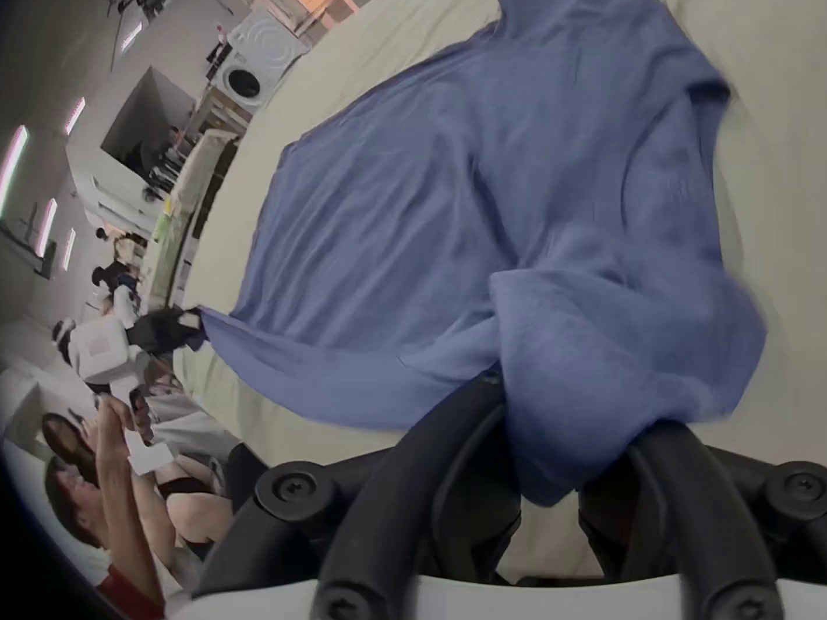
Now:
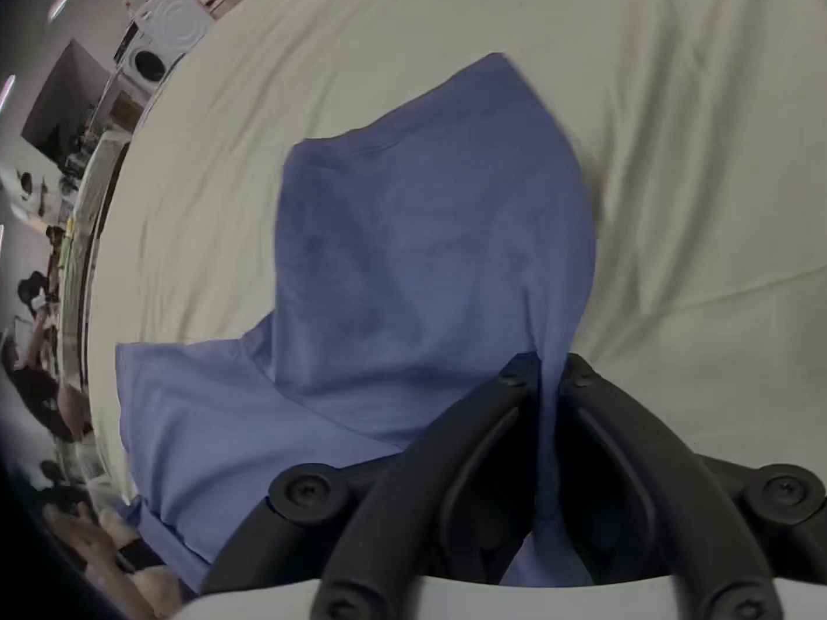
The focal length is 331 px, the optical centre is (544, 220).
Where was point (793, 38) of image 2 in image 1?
out of view
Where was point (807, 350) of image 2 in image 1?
[772, 87]
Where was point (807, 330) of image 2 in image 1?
[769, 78]
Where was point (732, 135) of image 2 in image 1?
[709, 8]
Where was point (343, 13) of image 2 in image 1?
out of view
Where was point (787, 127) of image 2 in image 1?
[746, 2]
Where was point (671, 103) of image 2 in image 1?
[673, 1]
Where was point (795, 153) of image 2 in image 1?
[751, 11]
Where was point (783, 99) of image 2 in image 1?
out of view
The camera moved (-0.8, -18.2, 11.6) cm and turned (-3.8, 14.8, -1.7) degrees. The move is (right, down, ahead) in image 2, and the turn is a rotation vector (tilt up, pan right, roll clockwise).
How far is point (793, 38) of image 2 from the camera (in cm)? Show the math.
Same point in image 1: out of view, so can't triangulate
Depth: about 20.2 cm
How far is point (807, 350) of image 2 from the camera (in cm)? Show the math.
Same point in image 1: (772, 87)
Lens distortion: too large to triangulate
Depth: about 12.5 cm
